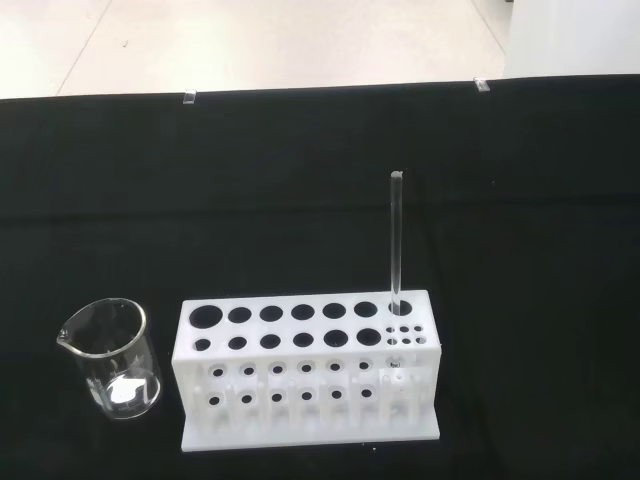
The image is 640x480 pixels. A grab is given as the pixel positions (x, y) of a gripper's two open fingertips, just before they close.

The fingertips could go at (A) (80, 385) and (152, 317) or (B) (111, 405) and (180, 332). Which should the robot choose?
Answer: A

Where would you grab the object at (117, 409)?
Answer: [[57, 367], [158, 327]]

